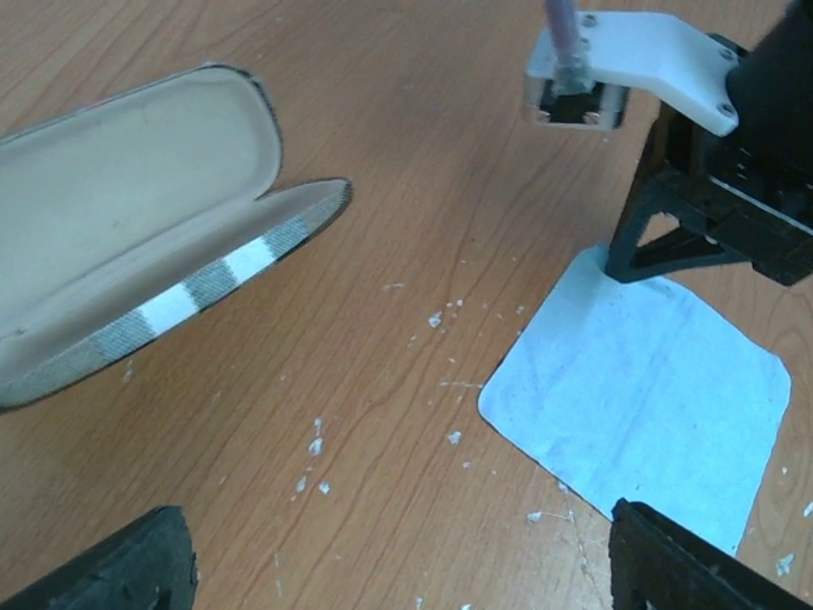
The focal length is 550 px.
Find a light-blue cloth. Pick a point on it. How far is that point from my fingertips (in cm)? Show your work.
Where the fingertips would meet: at (398, 539), depth ≈ 9.5 cm
Light-blue cloth: at (630, 389), depth ≈ 26.7 cm
Ahead = object depth - fingertip depth = 26.7 - 9.5 = 17.2 cm
Right of the fingertips ≈ 11.6 cm
Down from the fingertips ≈ -1.0 cm
Distance = √(ahead² + right² + down²) = √(17.2² + 11.6² + (-1.0)²) = 20.8 cm
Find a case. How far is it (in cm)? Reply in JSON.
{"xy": [104, 223], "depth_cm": 22.8}
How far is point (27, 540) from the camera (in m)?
0.18
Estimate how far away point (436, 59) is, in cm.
33.7
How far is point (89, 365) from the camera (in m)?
0.17
